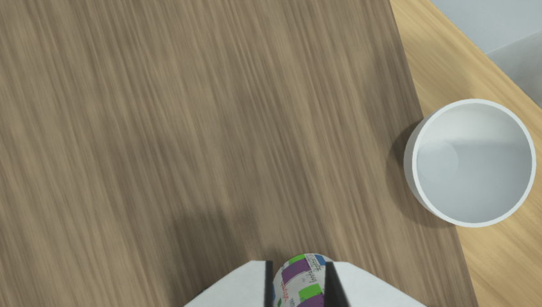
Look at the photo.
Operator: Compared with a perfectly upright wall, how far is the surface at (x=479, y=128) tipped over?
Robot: 33°
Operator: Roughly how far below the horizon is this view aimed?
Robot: 87°
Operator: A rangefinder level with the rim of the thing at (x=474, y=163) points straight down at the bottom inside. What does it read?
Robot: 5 centimeters
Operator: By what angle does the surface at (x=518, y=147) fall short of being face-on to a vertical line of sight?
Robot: 82°
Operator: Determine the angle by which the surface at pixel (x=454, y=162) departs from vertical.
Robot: 90°
